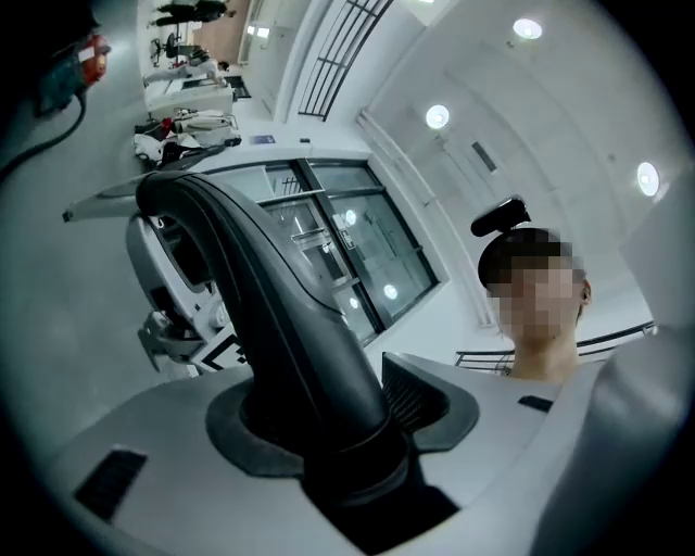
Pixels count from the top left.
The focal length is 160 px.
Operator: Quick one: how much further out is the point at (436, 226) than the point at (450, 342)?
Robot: About 2.1 ft
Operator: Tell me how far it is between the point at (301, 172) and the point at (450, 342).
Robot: About 14.8 ft
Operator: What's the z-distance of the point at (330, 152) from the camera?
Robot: About 10.3 ft
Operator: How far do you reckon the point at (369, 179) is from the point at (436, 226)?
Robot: About 6.7 ft
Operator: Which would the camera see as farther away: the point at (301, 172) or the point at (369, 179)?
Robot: The point at (369, 179)
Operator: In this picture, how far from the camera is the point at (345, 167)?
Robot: About 12.1 ft
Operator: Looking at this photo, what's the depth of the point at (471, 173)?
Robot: About 8.9 ft
